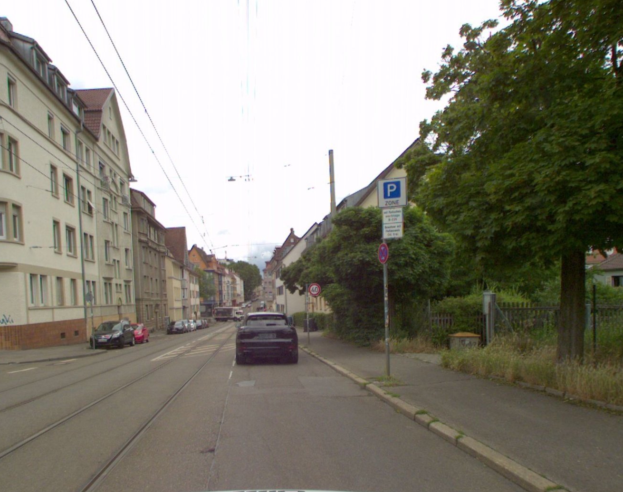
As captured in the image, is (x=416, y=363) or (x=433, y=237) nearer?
(x=416, y=363)

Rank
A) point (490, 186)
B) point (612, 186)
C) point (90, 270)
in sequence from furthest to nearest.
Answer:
point (90, 270) → point (490, 186) → point (612, 186)

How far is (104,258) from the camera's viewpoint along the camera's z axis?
34504mm

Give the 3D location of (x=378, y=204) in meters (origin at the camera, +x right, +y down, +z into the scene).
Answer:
(1.34, -0.79, 10.09)

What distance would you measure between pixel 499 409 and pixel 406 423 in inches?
53.8

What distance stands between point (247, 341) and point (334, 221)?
543 cm

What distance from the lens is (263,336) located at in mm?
13410

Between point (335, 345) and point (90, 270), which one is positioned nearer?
point (335, 345)

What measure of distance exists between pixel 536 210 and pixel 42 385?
1100cm

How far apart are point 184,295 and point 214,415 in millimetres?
72986

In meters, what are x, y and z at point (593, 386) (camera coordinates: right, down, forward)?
(3.96, 1.99, 6.78)

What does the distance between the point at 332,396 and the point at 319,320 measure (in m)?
26.6

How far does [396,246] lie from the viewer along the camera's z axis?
51.2 ft

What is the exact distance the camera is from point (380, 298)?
19.5 meters

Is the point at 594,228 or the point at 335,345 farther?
the point at 335,345

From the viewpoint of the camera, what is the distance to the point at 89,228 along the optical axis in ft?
106

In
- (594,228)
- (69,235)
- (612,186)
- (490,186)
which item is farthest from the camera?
(69,235)

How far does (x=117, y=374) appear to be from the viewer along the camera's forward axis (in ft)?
39.9

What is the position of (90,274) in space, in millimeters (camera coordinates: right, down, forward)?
(-15945, 1962, 31714)

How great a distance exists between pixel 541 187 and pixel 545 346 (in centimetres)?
436

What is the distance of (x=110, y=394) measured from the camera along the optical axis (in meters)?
8.84

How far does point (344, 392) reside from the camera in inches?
345

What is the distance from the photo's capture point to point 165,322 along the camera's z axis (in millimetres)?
59641
